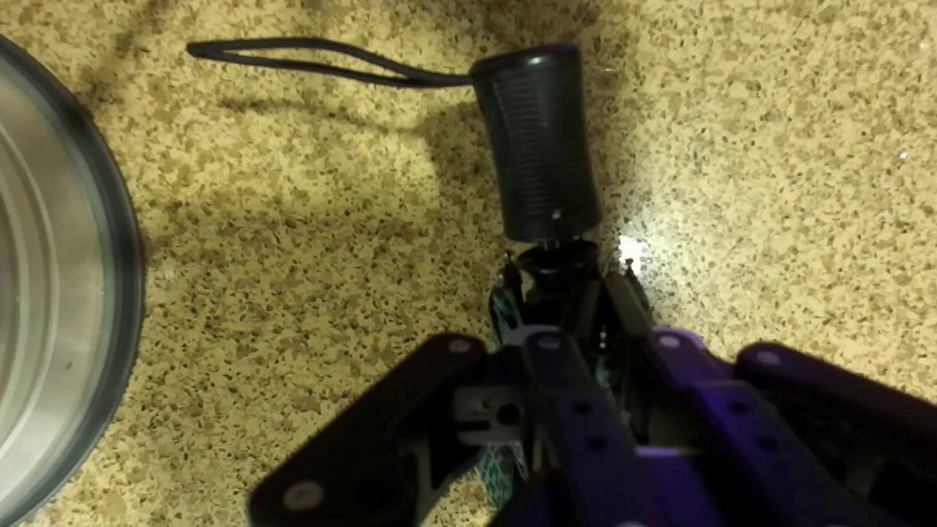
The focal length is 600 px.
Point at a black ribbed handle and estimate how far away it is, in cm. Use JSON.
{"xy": [528, 81], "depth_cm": 15.5}
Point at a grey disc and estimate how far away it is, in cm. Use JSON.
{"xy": [52, 249], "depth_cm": 24.1}
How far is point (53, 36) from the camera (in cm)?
27.3
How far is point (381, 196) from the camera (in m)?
0.276
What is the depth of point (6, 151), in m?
0.237
